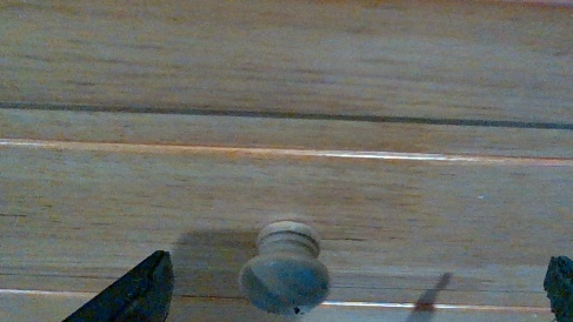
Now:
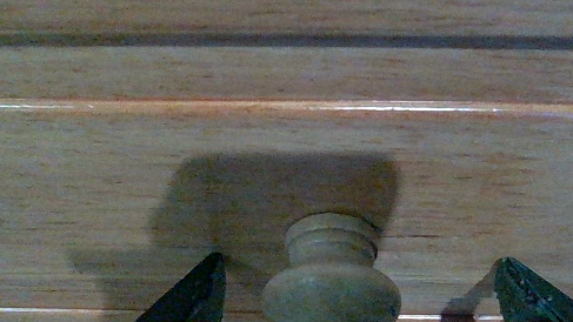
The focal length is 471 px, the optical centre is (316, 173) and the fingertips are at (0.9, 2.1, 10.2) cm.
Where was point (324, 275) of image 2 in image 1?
[279, 259]
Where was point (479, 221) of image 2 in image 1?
[389, 229]
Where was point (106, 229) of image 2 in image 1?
[131, 229]
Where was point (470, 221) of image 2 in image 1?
[383, 229]
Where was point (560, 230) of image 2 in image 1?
[446, 237]
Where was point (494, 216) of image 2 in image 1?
[399, 226]
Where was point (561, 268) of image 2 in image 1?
[450, 263]
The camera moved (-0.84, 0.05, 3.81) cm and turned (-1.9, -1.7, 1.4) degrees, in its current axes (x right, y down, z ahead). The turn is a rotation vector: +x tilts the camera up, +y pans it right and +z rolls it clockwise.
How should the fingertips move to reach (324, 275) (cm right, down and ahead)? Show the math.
Match in image 1: (279, 259)
Lens distortion: small
Corrected for the turn = (279, 259) rotated by (1.9, 1.7, -1.4) degrees = (295, 244)
Shift in y = 244 − 275 = -31 px
Pixels from centre = 244 − 173 = 71 px
Depth = (focal length × move down − pixels from centre × move ahead) / shift = (471 × 0.05 − 71 × 3.81) / (-31) = (23.55 − 270.51) / (-31) = -246.96 / (-31) = 8.0 cm
Right of the camera = (x − centre x) × depth / focal length = (324 − 316) × 8.0 / 471 = 0.1 cm
Down from the camera = (y − centre y) × depth / focal length = (275 − 173) × 8.0 / 471 = 1.7 cm
From the fingertips = (right, down, depth) − fingertips = (0.1, 1.7, 8.0) − (0.9, 2.1, 10.2) = (-0.8, -0.4, -2.2) cm
Is that point where the fingertips would close? maybe
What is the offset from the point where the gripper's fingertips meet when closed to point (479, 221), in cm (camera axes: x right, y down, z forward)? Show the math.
Match in image 1: (389, 229)
Lens distortion: small
Corrected for the turn = (389, 229) rotated by (1.9, 1.7, -1.4) degrees = (404, 211)
Shift in x = 404 − 479 = -75 px
Pixels from centre = 404 − 316 = 88 px
Depth = (focal length × move right − pixels from centre × move ahead) / shift = (471 × (-0.84) − 88 × 3.81) / (-75) = (-395.64 − 335.28) / (-75) = -730.92 / (-75) = 9.7 cm
Right of the camera = (x − centre x) × depth / focal length = (479 − 316) × 9.7 / 471 = 3.4 cm
Down from the camera = (y − centre y) × depth / focal length = (221 − 173) × 9.7 / 471 = 1.0 cm
From the fingertips = (right, down, depth) − fingertips = (3.4, 1.0, 9.7) − (0.9, 2.1, 10.2) = (2.5, -1.1, -0.5) cm
Is that point where the fingertips would close? maybe
